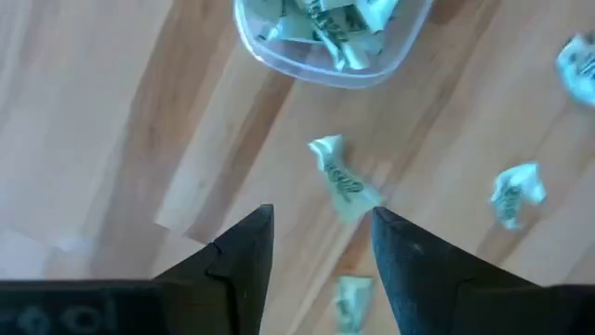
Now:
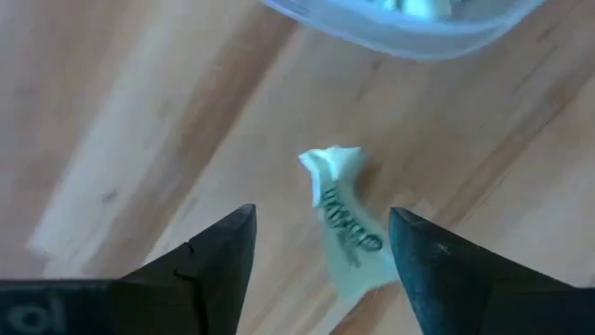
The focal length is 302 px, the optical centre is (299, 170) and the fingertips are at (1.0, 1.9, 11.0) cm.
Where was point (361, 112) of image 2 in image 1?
[338, 116]
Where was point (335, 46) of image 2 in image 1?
[316, 87]
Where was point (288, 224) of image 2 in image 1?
[307, 183]
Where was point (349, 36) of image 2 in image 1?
[323, 81]
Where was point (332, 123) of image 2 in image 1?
[323, 124]
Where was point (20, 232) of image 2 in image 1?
[148, 214]
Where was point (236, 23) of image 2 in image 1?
[263, 82]
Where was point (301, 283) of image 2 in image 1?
[322, 218]
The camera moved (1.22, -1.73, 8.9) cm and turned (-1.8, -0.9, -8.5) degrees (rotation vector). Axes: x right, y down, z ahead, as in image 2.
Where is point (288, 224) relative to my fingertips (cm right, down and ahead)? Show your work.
In image 1: (307, 183)
Lens distortion: small
Without the rotation = (307, 183) rotated by (1.8, 0.9, 8.5) degrees = (310, 175)
Parallax in y = 175 - 224 = -49 px
Pixels from centre = 175 - 170 = 5 px
Depth = (focal length * move down - pixels from centre * move ahead) / parallax = (302 * (-1.73) - 5 * 8.9) / (-49) = (-522.46 - 44.5) / (-49) = -566.96 / (-49) = 11.6 cm
Right of the camera = (x - centre x) * depth / focal length = (288 - 299) * 11.6 / 302 = -0.4 cm
Down from the camera = (y - centre y) * depth / focal length = (224 - 170) * 11.6 / 302 = 2.1 cm
Offset = (right, down, depth) - fingertips = (-0.4, 2.1, 11.6) - (1.0, 1.9, 11.0) = (-1.4, 0.2, 0.6) cm
Would the fingertips close on that exact spot? maybe
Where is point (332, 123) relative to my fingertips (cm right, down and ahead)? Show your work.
In image 1: (323, 124)
Lens distortion: small
Without the rotation = (323, 124) rotated by (1.8, 0.9, 8.5) degrees = (335, 119)
Parallax in y = 119 - 123 = -4 px, too small to triangulate
Depth: about 11.4 cm
Right of the camera = (x - centre x) * depth / focal length = (332 - 299) * 11.4 / 302 = 1.2 cm
Down from the camera = (y - centre y) * depth / focal length = (123 - 170) * 11.4 / 302 = -1.8 cm
Offset = (right, down, depth) - fingertips = (1.2, -1.8, 11.4) - (1.0, 1.9, 11.0) = (0.2, -3.7, 0.4) cm
Would the fingertips close on that exact spot? no
